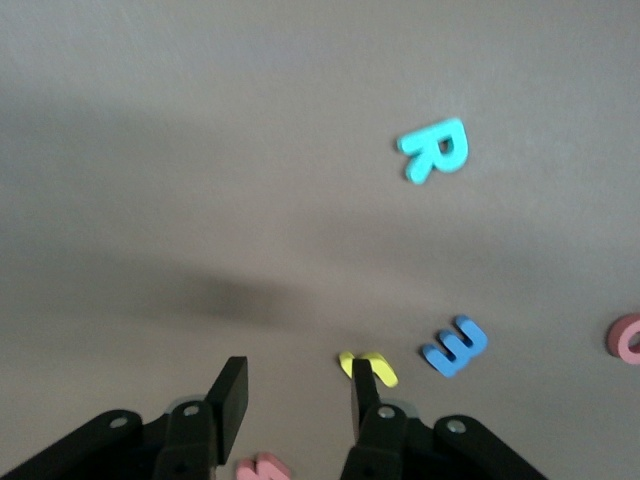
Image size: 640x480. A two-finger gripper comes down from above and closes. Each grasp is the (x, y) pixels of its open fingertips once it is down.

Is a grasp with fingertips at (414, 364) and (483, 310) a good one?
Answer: Yes

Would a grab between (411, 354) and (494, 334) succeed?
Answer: Yes

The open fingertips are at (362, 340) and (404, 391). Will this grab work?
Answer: Yes

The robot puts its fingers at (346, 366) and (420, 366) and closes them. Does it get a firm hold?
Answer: No

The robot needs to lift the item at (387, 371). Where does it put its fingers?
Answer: [[363, 374], [407, 356]]

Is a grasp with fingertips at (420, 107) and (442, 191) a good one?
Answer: Yes

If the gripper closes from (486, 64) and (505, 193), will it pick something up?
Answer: No

